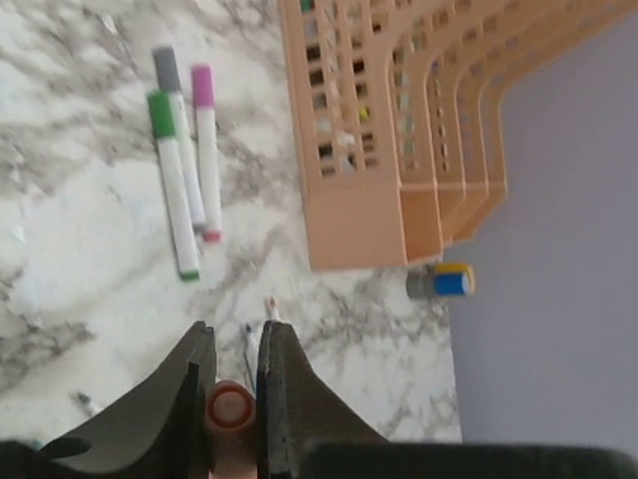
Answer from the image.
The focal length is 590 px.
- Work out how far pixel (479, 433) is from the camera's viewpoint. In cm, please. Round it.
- 81 cm.
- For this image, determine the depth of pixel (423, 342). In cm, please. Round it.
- 72 cm.
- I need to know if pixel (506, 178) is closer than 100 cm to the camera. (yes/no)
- Yes.
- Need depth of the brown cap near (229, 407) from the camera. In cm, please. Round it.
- 12 cm.
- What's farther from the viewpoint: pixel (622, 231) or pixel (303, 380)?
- Pixel (622, 231).
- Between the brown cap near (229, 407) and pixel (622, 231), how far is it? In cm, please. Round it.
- 69 cm.
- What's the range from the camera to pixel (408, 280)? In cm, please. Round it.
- 69 cm.
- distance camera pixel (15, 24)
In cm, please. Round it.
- 30 cm.
